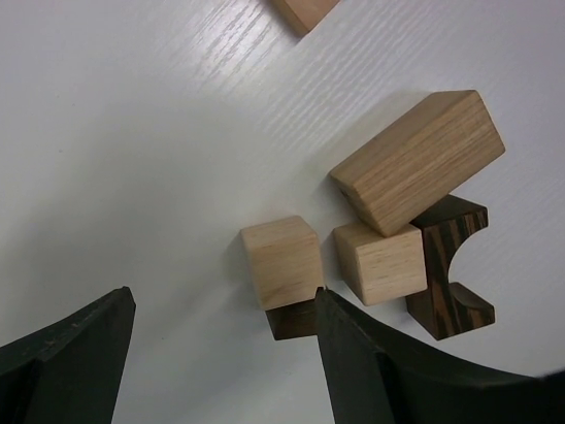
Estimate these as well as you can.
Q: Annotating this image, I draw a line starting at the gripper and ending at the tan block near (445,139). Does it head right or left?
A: right
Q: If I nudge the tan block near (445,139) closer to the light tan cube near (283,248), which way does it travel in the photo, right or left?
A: left
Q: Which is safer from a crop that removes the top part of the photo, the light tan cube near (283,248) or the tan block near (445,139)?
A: the light tan cube
